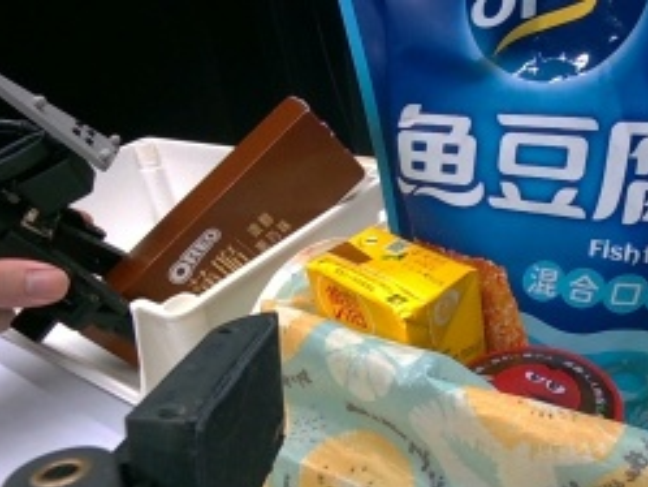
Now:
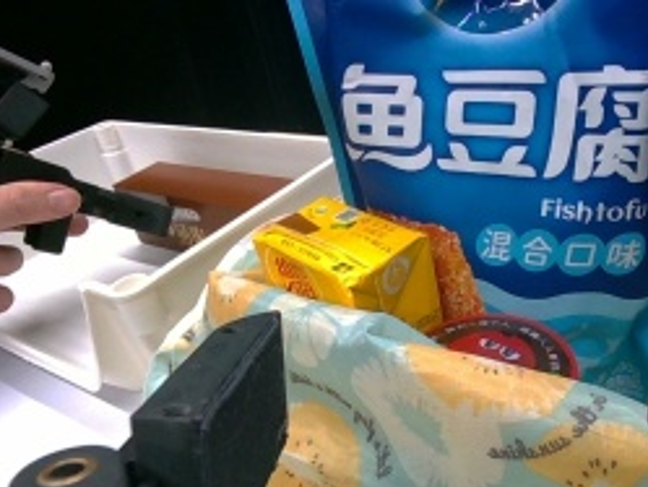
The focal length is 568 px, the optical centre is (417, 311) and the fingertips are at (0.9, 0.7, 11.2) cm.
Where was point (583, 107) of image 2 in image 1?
[634, 155]
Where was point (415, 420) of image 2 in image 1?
[471, 458]
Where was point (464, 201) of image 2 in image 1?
[513, 238]
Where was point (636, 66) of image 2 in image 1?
out of view
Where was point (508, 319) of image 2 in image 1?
[552, 352]
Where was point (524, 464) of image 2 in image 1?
out of view
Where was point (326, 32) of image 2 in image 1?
[386, 73]
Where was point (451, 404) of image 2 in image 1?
[508, 446]
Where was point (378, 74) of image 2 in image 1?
[434, 114]
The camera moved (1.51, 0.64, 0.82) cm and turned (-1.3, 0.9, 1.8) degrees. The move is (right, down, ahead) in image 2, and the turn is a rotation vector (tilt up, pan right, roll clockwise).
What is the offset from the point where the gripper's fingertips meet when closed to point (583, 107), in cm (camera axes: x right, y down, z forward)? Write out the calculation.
Match in image 1: (634, 155)
Lens distortion: small
Without the rotation = (634, 155) rotated by (1.3, -0.9, -1.8) degrees = (620, 135)
Disparity in x = 620 - 583 = 37 px
Pixels from centre = 620 - 417 = 203 px
Depth = (focal length * move right - pixels from centre * move ahead) / disparity = (568 * 1.51 - 203 * 0.82) / 37 = (857.68 - 166.46) / 37 = 691.22 / 37 = 18.7 cm
Right of the camera = (x - centre x) * depth / focal length = (583 - 417) * 18.7 / 568 = 5.5 cm
Down from the camera = (y - centre y) * depth / focal length = (107 - 311) * 18.7 / 568 = -6.7 cm
Offset = (right, down, depth) - fingertips = (5.5, -6.7, 18.7) - (0.9, 0.7, 11.2) = (4.6, -7.4, 7.5) cm
Between the fingers? no
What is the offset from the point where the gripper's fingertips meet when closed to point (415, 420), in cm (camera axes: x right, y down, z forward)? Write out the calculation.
Match in image 1: (471, 458)
Lens distortion: small
Without the rotation = (471, 458) rotated by (1.3, -0.9, -1.8) degrees = (466, 443)
Disparity in x = 466 - 415 = 51 px
Pixels from centre = 466 - 417 = 49 px
Depth = (focal length * move right - pixels from centre * move ahead) / disparity = (568 * 1.51 - 49 * 0.82) / 51 = (857.68 - 40.18) / 51 = 817.5 / 51 = 16.0 cm
Right of the camera = (x - centre x) * depth / focal length = (415 - 417) * 16.0 / 568 = -0.1 cm
Down from the camera = (y - centre y) * depth / focal length = (420 - 311) * 16.0 / 568 = 3.1 cm
Offset = (right, down, depth) - fingertips = (-0.1, 3.1, 16.0) - (0.9, 0.7, 11.2) = (-1.0, 2.4, 4.8) cm
Between the fingers? no
